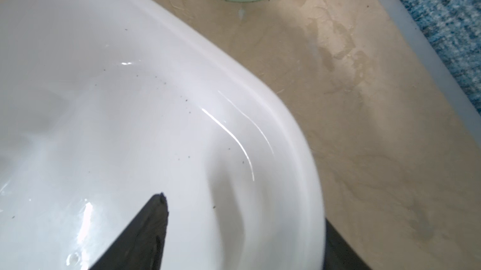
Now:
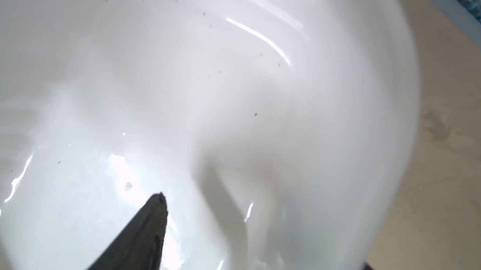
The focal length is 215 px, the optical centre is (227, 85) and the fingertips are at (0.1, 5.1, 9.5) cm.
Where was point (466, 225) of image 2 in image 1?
out of view
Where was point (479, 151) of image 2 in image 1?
[463, 263]
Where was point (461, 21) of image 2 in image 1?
[461, 109]
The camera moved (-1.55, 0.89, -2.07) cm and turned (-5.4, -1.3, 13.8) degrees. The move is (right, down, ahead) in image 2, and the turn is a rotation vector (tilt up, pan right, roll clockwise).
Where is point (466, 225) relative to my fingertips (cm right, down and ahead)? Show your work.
In image 1: out of view, so can't triangulate
Depth by eye ~ 16.5 cm
Right of the camera ~ 18.5 cm
Down from the camera ~ 10.1 cm
Offset = (right, down, depth) - fingertips = (18.5, 10.1, 16.5) - (0.1, 5.1, 9.5) = (18.4, 5.0, 7.0) cm
Between the fingers? no
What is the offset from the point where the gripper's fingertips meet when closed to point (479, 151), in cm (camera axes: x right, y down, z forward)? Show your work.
In image 1: (463, 263)
Lens distortion: small, but non-square pixels can throw off triangulation
Depth by eye ~ 17.3 cm
Right of the camera ~ 20.5 cm
Down from the camera ~ 5.0 cm
Offset = (right, down, depth) - fingertips = (20.5, 5.0, 17.3) - (0.1, 5.1, 9.5) = (20.4, -0.1, 7.8) cm
Between the fingers? no
